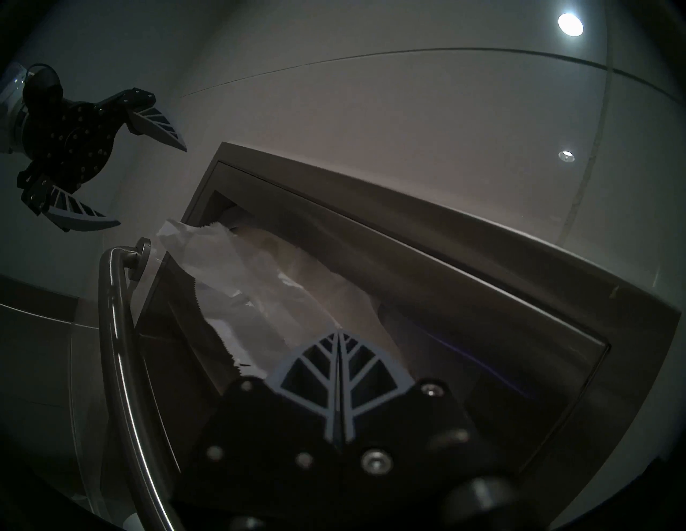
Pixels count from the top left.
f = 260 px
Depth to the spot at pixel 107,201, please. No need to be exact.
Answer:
Approximately 104cm.
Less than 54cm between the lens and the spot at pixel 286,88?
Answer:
yes
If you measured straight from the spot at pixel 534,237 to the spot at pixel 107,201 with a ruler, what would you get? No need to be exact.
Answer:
About 151cm, straight-line.
